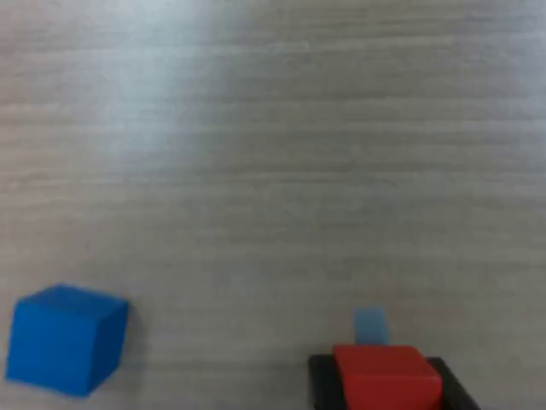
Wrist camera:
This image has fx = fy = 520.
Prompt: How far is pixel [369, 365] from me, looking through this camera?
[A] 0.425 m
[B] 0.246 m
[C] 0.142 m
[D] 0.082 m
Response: C

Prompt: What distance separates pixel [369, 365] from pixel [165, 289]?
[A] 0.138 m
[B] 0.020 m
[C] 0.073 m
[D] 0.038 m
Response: C

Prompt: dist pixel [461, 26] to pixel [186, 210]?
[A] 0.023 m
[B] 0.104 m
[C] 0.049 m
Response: B

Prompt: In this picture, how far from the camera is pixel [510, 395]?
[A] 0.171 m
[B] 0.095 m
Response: A

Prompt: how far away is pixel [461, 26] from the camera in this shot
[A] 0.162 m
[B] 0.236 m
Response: A

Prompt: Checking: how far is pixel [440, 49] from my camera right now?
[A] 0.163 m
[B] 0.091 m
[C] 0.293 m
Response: A

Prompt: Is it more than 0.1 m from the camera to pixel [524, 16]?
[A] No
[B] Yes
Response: B

